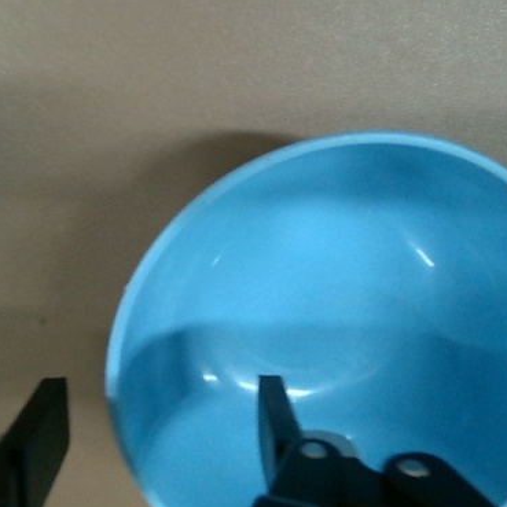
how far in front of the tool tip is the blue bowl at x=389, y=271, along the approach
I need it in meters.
0.030
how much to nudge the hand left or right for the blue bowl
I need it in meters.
0.080 to the right
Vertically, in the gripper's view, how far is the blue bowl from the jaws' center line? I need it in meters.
0.035 up
